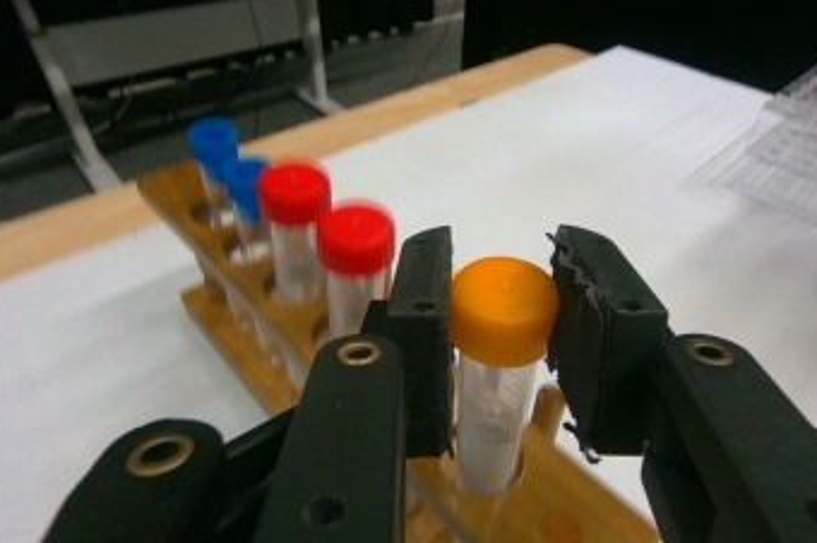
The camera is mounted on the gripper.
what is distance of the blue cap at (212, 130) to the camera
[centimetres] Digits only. 19.3
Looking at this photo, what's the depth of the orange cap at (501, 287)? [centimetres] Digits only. 9.4
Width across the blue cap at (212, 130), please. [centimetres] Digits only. 1.5
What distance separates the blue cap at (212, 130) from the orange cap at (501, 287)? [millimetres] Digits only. 148
